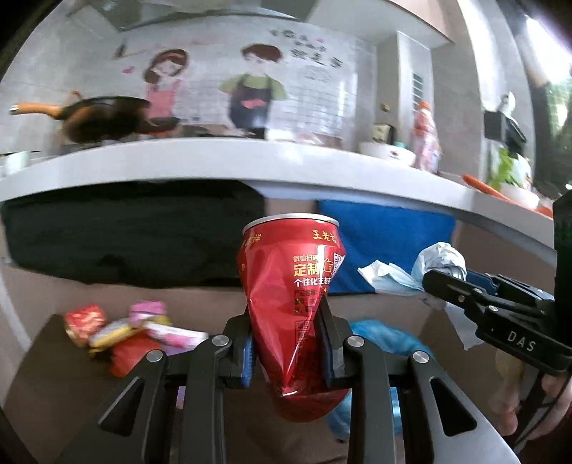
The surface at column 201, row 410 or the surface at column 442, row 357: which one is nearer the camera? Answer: The surface at column 201, row 410
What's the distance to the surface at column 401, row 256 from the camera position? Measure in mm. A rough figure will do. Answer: 388 millimetres
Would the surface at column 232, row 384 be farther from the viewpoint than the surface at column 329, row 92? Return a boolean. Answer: False
